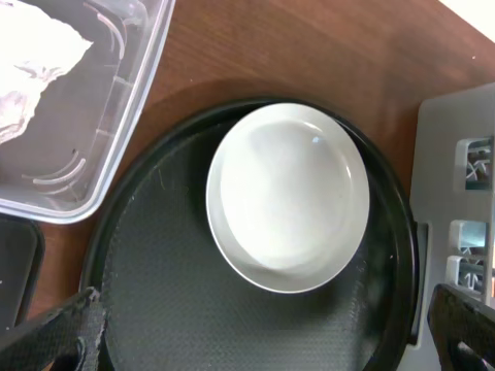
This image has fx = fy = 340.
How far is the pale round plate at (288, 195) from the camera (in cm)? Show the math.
Actual size ≈ 18.9 cm
Opposite edges: (287, 103), (287, 292)
Size in pixels = 292 − 103 = 189 px
Depth = focal length × actual size ÷ size in pixels = 340 × 18.9 ÷ 189 = 34.0 cm
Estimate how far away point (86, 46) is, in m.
0.260
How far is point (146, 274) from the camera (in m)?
0.285
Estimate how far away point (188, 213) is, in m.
0.304
